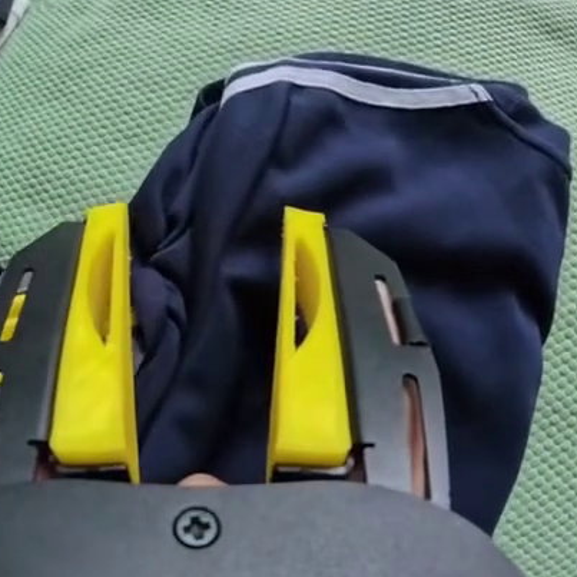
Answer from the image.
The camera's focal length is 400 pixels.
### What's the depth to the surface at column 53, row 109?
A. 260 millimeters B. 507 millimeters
A

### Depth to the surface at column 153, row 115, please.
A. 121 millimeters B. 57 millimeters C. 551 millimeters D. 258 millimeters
D

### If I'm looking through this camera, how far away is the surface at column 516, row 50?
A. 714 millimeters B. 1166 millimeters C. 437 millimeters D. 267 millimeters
D

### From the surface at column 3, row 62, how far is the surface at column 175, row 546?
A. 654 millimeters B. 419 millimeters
B

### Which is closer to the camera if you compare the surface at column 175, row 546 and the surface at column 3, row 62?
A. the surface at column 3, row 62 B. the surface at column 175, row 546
B

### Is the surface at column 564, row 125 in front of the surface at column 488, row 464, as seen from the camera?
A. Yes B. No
B

